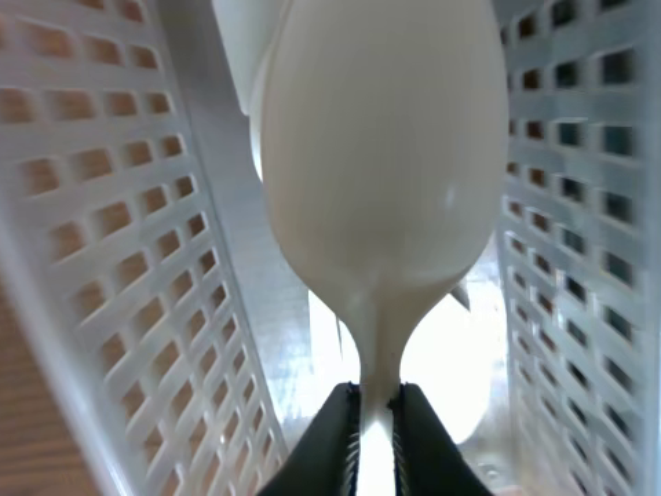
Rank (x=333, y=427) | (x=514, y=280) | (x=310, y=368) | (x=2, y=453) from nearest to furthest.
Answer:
(x=333, y=427)
(x=514, y=280)
(x=310, y=368)
(x=2, y=453)

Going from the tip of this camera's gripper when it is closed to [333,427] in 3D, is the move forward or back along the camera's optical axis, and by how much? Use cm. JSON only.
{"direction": "back", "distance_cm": 2.3}

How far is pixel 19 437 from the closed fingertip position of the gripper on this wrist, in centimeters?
19.3

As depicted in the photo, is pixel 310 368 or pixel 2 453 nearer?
pixel 310 368

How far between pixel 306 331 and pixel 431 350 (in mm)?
52

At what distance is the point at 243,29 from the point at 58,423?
0.184 meters

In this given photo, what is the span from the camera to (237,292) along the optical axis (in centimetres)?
18.2

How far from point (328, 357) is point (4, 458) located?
156mm

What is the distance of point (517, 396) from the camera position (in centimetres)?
18.5

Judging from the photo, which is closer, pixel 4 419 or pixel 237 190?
pixel 237 190

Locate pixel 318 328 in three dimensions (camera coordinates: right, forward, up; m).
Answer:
(-0.004, 0.185, -0.033)

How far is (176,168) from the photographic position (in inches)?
6.17

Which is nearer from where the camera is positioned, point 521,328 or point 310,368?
point 521,328

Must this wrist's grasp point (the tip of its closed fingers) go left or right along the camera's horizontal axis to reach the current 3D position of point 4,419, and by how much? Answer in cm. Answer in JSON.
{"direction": "left", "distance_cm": 15.0}

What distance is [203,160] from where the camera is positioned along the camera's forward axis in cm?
16.8

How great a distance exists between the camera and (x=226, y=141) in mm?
165

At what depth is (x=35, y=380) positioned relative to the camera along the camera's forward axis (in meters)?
0.201

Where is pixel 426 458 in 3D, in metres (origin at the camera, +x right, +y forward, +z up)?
(0.013, 0.061, -0.029)

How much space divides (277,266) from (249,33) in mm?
83

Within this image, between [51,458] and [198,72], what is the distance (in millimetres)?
184

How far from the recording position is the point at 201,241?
16.3cm

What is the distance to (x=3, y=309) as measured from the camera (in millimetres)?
192

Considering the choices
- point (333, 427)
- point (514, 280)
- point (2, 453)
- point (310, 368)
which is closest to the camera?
point (333, 427)

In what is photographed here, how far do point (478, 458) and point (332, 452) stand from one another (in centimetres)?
16.8

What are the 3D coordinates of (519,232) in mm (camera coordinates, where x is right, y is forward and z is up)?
(66, 151, 6)

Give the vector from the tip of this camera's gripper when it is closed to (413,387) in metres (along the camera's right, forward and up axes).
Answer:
(0.009, -0.009, 0.006)

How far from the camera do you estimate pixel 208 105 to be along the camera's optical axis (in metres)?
0.162
